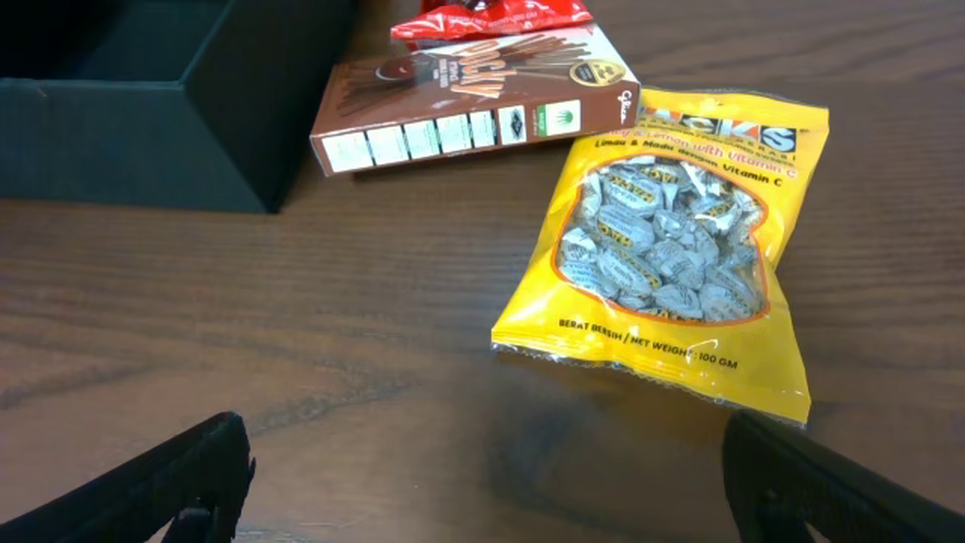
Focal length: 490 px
- Which direction of camera yaw, right or left, would bring the yellow bag at column 649, row 296 closer to the middle of the image? Answer in JSON.
- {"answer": "right"}
- Does a leftward nudge carry the yellow bag at column 649, row 296 away from the centre or toward the centre of the image? Answer in JSON.
- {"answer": "toward the centre"}
